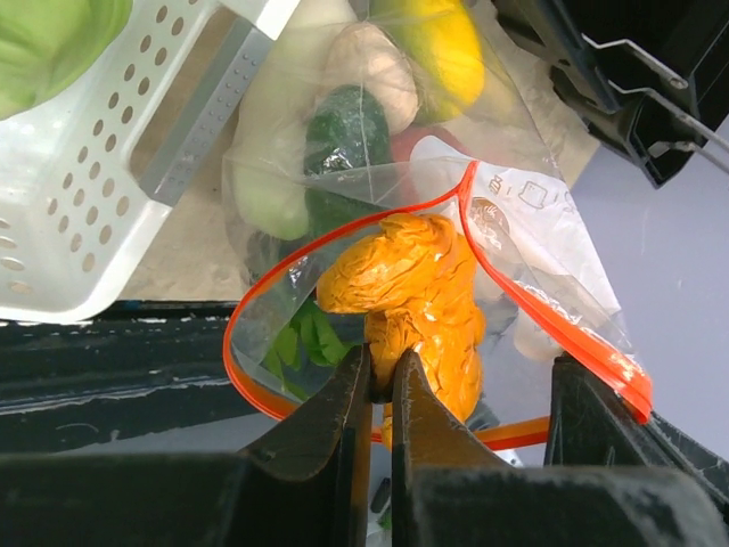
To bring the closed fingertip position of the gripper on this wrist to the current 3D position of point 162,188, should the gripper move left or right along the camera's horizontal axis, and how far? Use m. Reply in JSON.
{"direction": "left", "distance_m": 0.088}

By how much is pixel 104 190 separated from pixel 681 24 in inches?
13.19

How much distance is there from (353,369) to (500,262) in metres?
0.06

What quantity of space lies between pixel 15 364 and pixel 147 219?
16.5 centimetres

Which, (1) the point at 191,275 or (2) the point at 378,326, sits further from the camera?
(1) the point at 191,275

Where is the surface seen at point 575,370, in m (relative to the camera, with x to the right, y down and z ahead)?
(0.079, 0.036, 0.176)

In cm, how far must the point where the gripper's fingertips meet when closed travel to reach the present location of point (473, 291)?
3.6

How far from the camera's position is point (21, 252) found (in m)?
0.23

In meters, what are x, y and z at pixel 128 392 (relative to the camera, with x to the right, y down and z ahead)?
(-0.166, 0.085, 0.364)

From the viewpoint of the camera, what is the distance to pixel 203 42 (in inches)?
8.61

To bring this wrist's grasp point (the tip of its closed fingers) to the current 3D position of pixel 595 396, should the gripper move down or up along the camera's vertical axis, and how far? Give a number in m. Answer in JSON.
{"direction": "down", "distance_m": 0.019}

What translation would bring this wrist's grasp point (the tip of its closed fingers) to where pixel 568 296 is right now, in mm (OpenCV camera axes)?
(61, -17, 9)

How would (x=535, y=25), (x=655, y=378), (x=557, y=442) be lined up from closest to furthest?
(x=557, y=442) < (x=535, y=25) < (x=655, y=378)

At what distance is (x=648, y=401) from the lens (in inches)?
6.34

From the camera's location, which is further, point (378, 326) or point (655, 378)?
point (655, 378)

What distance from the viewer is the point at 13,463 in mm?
35

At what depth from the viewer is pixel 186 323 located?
1.192 feet

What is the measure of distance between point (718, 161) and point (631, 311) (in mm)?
282

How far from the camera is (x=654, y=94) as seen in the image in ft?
1.10

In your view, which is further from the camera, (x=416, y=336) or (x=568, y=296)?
(x=568, y=296)

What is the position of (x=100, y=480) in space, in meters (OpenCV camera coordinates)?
(-0.017, 0.014, 0.034)

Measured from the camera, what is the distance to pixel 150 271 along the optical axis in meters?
0.33

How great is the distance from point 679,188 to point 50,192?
2.147ft

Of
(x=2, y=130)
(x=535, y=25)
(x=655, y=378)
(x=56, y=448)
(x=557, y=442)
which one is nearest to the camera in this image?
(x=557, y=442)

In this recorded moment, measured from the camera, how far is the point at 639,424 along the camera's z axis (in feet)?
0.55

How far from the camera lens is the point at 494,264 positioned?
14.7cm

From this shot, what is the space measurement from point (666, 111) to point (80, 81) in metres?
0.41
